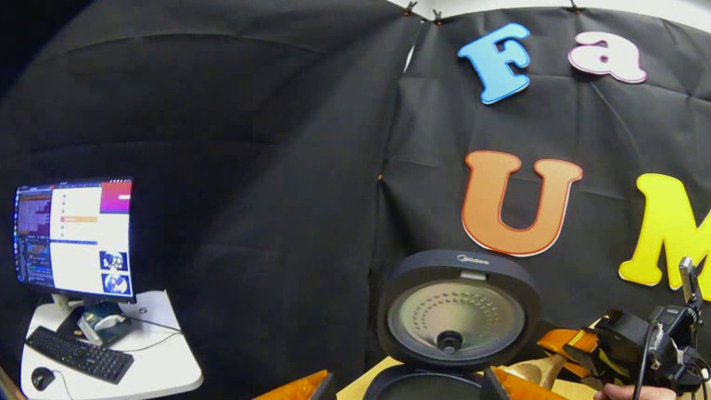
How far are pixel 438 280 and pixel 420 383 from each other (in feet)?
0.74

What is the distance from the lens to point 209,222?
0.74m

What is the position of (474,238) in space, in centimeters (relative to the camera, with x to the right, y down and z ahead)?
(30.6, 10.8, 70.9)

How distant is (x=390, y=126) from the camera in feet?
3.07

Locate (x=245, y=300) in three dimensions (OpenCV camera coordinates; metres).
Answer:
(-0.336, 0.311, 0.773)

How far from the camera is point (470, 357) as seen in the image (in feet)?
1.16

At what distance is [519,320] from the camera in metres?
0.31

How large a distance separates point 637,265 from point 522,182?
37.0 centimetres

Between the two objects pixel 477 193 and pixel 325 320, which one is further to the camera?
pixel 325 320

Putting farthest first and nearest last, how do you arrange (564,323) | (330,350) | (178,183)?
(330,350)
(178,183)
(564,323)

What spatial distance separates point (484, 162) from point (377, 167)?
1.074 feet

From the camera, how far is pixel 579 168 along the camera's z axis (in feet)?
1.81

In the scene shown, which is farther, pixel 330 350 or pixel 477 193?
pixel 330 350

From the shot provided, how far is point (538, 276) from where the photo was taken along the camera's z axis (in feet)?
1.85

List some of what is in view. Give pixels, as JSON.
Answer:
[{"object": "monitor", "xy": [73, 237]}, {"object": "spoon", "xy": [532, 371]}, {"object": "small white side table", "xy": [134, 376]}]

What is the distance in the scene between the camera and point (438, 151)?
2.731ft

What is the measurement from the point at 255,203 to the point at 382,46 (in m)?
0.71

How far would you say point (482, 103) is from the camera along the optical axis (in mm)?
785
